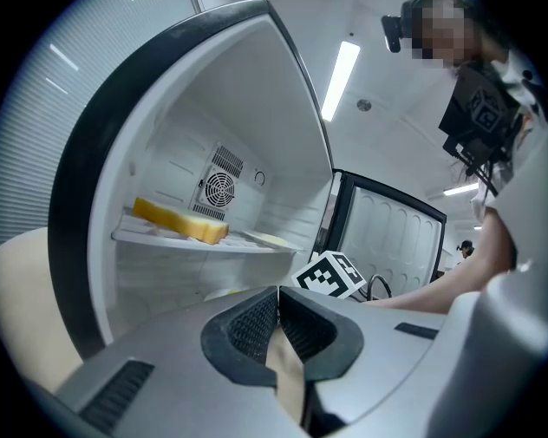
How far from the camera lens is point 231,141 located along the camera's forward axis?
11.14 inches

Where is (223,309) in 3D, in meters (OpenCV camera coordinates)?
(-0.031, 0.055, 0.067)

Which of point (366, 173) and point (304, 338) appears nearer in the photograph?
point (304, 338)

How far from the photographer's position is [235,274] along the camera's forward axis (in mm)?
392

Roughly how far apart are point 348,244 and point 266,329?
300 millimetres

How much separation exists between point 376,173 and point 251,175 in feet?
10.818

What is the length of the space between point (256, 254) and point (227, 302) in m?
0.331

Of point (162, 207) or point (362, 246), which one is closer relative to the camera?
point (162, 207)

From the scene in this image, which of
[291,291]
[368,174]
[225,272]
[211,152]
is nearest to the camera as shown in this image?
[291,291]

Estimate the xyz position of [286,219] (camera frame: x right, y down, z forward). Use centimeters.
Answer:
(3.7, 0.3, 38.3)

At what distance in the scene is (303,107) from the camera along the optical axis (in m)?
0.164

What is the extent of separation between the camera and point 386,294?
0.853 feet

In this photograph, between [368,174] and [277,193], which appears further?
[368,174]

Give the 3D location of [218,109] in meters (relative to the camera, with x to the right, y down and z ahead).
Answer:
(-0.107, -0.207, 0.196)

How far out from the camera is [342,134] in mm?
2436

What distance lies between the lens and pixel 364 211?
311 millimetres

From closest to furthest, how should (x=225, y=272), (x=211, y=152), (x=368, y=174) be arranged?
(x=211, y=152), (x=225, y=272), (x=368, y=174)

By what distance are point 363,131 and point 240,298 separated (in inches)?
133.53

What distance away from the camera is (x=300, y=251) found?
343 mm

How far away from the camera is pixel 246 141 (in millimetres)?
297

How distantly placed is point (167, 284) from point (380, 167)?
145.44 inches

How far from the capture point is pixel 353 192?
0.319 m

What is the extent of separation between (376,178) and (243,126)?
3.315 m
